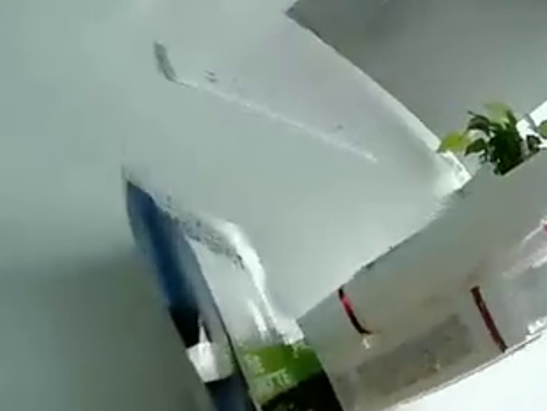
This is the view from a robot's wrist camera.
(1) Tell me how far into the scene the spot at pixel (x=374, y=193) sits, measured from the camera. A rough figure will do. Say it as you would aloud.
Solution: three hundred seventy-four millimetres
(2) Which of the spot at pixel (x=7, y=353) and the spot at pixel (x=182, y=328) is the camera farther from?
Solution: the spot at pixel (x=182, y=328)
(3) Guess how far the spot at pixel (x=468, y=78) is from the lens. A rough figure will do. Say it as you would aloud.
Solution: two thousand two hundred thirty-one millimetres
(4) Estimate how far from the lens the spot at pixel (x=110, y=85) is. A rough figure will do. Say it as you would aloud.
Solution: one hundred ninety-seven millimetres
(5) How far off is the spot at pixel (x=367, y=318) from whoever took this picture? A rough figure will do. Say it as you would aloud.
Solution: one hundred thirty-seven millimetres
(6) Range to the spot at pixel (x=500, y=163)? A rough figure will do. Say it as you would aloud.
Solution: eight hundred eleven millimetres
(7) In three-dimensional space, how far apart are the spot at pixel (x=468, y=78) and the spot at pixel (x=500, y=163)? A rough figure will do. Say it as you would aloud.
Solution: one thousand eight hundred millimetres
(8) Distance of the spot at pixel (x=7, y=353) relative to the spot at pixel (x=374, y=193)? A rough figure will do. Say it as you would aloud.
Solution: three hundred forty-eight millimetres
